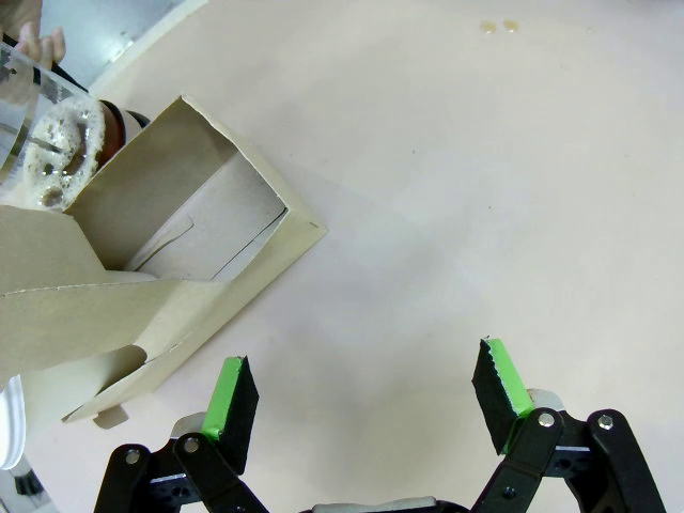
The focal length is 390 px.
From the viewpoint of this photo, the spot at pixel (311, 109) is 252mm away.
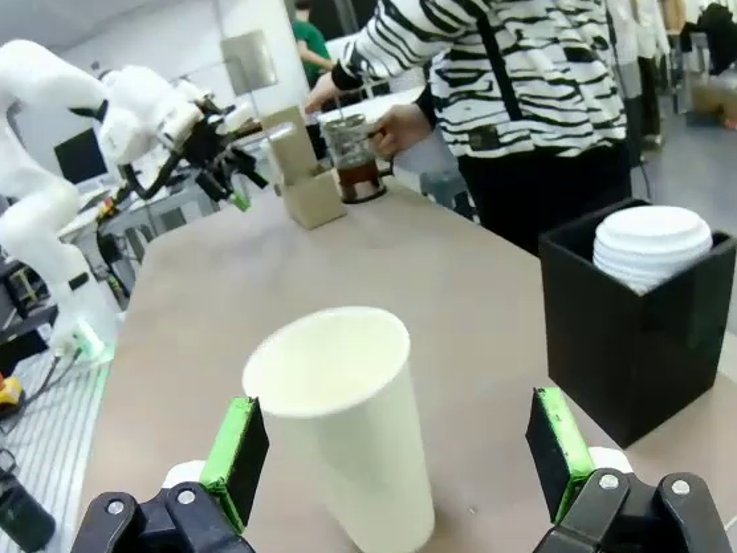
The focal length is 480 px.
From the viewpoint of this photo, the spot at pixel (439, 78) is 753mm away.
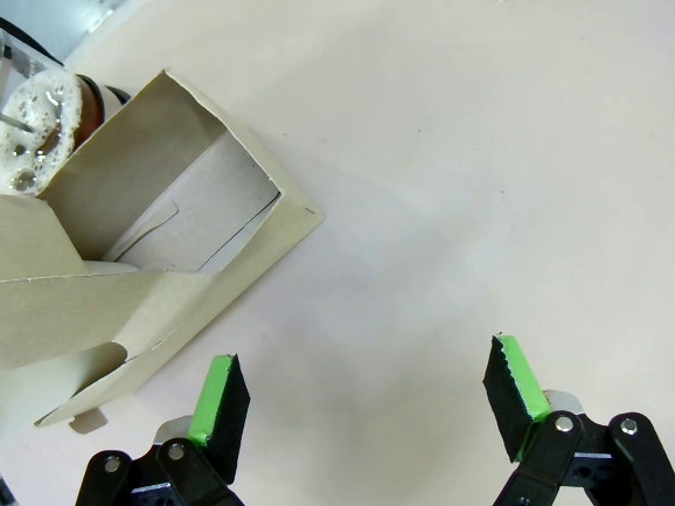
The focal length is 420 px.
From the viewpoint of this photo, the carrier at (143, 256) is 261mm away.
